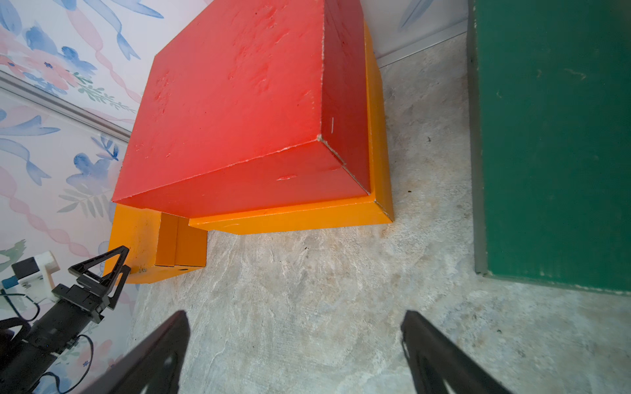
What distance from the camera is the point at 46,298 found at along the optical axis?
36.8 cm

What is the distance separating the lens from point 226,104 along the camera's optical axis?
0.210 m

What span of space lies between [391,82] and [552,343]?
37.4 cm

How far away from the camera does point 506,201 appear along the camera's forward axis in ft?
0.565

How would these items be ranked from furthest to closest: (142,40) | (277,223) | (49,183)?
(49,183)
(142,40)
(277,223)

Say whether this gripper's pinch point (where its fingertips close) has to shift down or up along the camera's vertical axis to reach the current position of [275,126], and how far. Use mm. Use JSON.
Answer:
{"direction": "up", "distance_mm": 99}

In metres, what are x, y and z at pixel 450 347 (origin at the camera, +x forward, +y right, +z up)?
(0.071, 0.048, -0.045)

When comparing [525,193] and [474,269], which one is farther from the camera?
[474,269]

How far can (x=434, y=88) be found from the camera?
0.344m

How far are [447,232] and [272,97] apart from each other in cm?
26.8

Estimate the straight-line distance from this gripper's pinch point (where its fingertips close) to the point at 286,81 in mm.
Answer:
153

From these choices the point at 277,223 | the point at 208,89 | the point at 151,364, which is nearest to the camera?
the point at 151,364

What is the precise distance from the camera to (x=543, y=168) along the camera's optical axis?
0.166 meters

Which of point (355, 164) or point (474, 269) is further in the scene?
point (474, 269)

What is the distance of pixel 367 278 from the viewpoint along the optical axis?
326 mm

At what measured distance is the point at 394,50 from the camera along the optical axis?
0.413 m

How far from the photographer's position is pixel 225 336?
1.440 ft

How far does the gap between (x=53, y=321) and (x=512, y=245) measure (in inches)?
22.60

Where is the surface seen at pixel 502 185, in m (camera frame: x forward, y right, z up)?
(0.176, 0.160, 0.009)

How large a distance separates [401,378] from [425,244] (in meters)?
0.158

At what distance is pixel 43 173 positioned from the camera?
58.8 cm

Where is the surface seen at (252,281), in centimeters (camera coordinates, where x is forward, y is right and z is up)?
(44.0, -9.8, -15.6)

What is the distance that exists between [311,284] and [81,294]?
36.4 cm

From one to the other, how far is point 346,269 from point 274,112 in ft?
0.855

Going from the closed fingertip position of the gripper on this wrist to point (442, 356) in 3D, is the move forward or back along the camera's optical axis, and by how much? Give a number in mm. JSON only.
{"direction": "back", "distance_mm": 24}

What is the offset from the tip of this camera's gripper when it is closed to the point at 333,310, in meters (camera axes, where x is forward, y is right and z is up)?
(0.245, 0.048, -0.112)

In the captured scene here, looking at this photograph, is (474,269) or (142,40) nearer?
(474,269)
